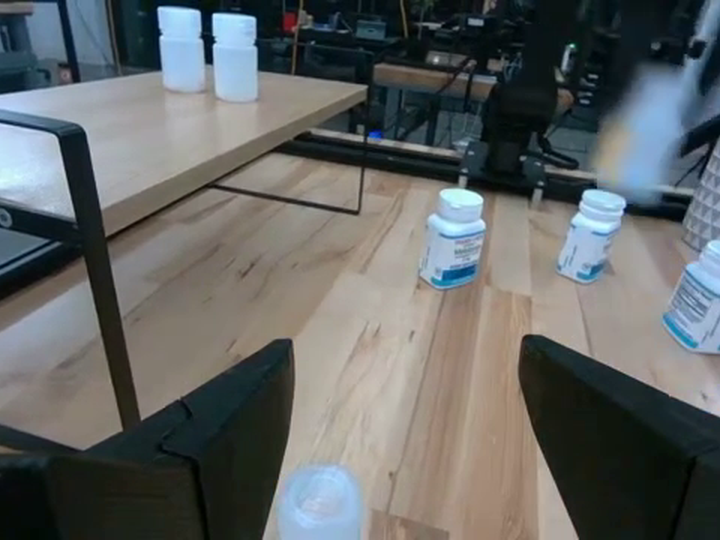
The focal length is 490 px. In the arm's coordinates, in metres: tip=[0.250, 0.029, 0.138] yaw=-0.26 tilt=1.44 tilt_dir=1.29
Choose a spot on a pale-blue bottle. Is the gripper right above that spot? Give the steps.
Pale-blue bottle: at (320, 503)
Spot straight below the gripper: below the image
Error right in the image: about -0.016 m
Error up in the image: about 0.034 m
Image right, in the arm's axes = (cos(yaw), sin(yaw)) = (cos(-0.26), sin(-0.26)) = (0.966, -0.257)
Image up, in the arm's axes = (-sin(yaw), cos(yaw)) = (0.257, 0.966)
Move = error right * image right + error up * image up = -0.016 * (0.966, -0.257) + 0.034 * (0.257, 0.966) = (-0.007, 0.037) m
New position = tip + move = (0.250, 0.029) + (-0.007, 0.037) = (0.243, 0.066) m
Length of the move = sqrt((-0.007)^2 + 0.037^2) = 0.038 m
Lined up (within 0.02 m)? 0.038 >= 0.02, so no
